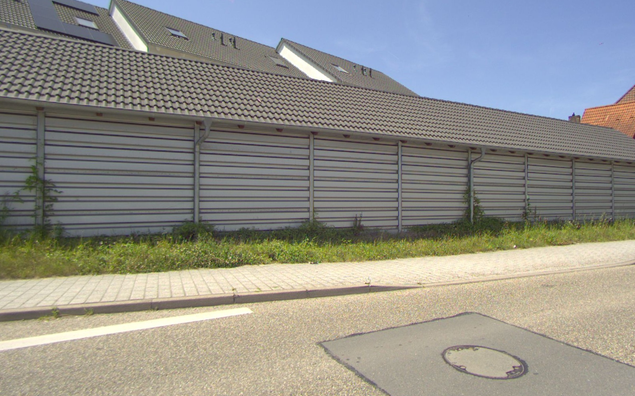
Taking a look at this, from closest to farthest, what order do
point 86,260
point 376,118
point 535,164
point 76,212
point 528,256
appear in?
point 86,260
point 76,212
point 528,256
point 376,118
point 535,164

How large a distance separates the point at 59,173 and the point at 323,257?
5230mm

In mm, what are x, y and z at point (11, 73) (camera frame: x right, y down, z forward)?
(-5662, -2207, 7345)

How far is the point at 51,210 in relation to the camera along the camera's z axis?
728cm

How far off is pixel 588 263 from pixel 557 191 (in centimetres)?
704

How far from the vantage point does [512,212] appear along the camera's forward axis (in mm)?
13398

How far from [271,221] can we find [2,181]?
506cm

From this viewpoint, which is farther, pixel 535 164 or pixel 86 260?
pixel 535 164

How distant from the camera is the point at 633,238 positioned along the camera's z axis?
42.2 ft

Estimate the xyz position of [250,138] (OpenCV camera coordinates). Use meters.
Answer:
(-1.53, -1.32, 9.08)

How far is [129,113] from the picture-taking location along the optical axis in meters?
7.87

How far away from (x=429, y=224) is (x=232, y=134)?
6146mm

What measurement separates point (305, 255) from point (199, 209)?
2457 mm

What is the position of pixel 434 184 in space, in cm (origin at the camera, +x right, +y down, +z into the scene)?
(348, -39, 1171)

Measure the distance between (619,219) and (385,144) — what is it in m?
10.9

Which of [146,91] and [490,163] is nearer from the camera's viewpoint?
[146,91]

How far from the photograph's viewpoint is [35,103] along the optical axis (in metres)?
6.93

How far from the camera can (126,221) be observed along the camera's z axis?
791cm

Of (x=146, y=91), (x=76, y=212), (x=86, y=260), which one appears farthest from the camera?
(x=146, y=91)

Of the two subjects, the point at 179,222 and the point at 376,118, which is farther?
the point at 376,118

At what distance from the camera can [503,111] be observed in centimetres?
1667

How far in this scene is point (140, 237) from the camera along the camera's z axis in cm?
756

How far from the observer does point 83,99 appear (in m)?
7.26
